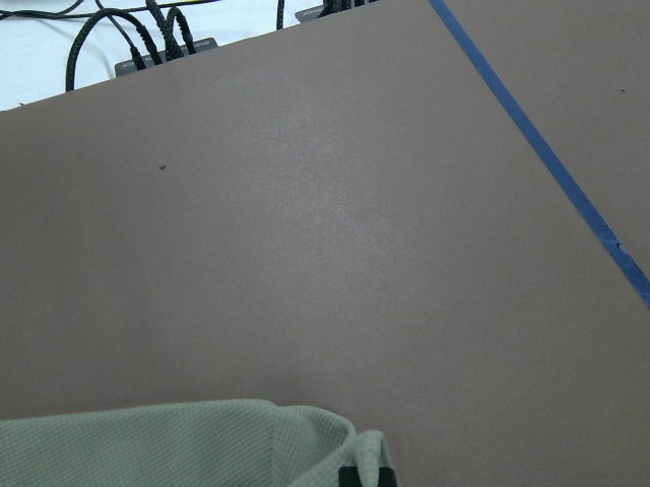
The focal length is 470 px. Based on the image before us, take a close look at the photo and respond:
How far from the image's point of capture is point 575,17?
1.100 ft

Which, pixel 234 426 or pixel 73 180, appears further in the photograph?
pixel 73 180

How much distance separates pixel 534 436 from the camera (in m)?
0.216

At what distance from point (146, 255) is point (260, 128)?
0.336ft

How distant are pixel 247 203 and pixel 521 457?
0.615 ft

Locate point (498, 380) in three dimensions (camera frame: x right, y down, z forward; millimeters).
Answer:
(83, 67, 227)

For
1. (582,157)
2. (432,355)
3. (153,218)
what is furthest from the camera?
(582,157)

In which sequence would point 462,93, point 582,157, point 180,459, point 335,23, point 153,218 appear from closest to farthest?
point 180,459, point 153,218, point 582,157, point 462,93, point 335,23

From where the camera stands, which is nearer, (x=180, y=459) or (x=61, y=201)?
(x=180, y=459)

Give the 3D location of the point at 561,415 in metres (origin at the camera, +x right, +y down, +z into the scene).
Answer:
(0.110, 0.082, 0.220)

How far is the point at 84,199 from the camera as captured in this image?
26.6 cm

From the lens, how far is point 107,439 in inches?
8.32

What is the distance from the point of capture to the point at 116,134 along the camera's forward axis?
0.939 ft

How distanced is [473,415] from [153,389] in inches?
5.94

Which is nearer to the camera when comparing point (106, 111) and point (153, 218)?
point (153, 218)

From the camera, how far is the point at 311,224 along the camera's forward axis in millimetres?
262

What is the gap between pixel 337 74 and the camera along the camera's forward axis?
0.309 m

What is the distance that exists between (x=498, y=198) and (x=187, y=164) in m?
0.182

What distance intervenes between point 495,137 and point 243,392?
8.20 inches

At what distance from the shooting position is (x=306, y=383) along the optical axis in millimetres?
225

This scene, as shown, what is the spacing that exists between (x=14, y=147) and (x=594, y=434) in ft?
1.148

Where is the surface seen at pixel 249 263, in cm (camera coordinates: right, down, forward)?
(-4.1, 1.1, 25.1)

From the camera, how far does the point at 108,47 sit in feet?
1.469
